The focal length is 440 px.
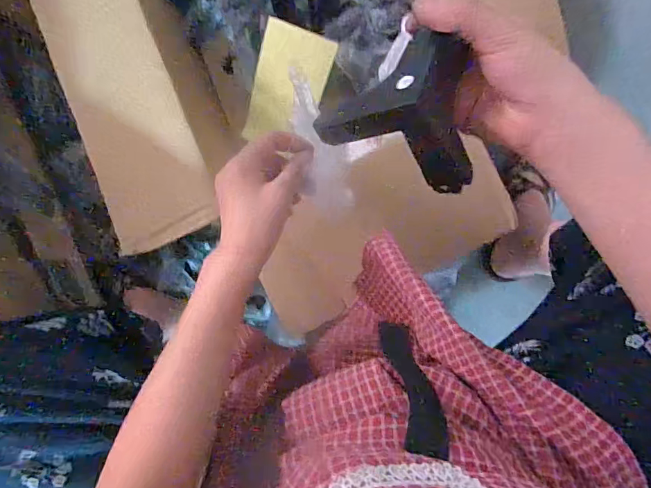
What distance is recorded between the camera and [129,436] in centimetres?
33.3

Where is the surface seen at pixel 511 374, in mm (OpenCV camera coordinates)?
(150, 107, 360)

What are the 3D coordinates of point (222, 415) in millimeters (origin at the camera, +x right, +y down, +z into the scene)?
(-92, 153, 378)

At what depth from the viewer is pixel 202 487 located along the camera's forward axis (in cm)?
35.3

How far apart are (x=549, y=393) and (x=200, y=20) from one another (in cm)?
81.4

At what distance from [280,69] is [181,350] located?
0.578 metres

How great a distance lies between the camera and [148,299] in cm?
69.0

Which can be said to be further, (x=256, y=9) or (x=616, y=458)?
(x=256, y=9)

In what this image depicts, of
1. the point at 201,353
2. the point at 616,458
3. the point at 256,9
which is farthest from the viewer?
the point at 256,9

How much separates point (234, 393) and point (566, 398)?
272 mm

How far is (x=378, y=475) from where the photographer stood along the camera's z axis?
10.11 inches

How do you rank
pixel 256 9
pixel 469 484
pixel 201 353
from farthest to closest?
pixel 256 9
pixel 201 353
pixel 469 484

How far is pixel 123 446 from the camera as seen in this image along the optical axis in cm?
32.9

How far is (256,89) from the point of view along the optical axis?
80.4 cm

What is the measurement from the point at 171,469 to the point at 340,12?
28.35 inches

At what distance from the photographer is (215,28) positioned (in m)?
0.798

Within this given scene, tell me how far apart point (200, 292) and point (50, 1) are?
63.2 cm

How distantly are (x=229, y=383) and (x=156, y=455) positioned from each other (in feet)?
0.267

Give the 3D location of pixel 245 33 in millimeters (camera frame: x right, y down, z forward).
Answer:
(-141, -363, 764)

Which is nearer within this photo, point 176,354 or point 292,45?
point 176,354

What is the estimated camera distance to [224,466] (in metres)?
0.370

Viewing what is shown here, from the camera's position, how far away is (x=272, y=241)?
39.9 cm

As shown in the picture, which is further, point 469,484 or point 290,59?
point 290,59
